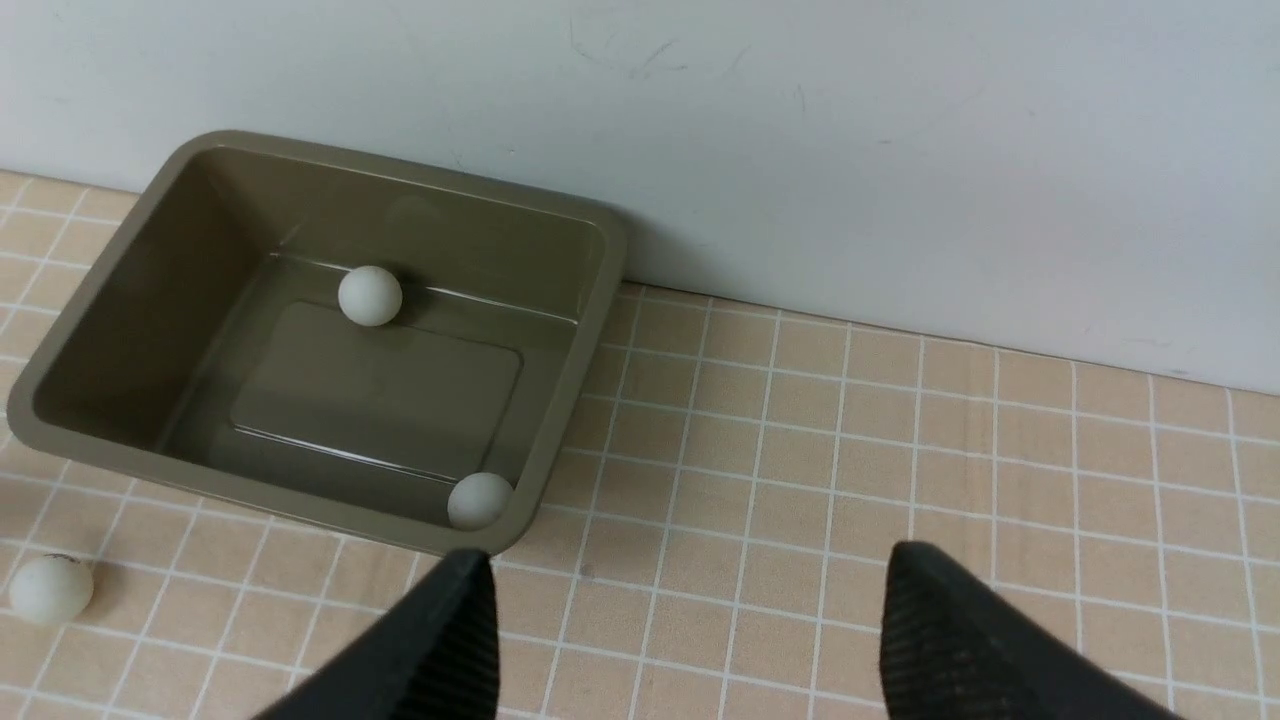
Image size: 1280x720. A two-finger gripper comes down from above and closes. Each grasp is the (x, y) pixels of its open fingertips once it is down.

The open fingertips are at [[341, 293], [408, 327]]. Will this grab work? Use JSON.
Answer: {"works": true}

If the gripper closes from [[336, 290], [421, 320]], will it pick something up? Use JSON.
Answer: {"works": true}

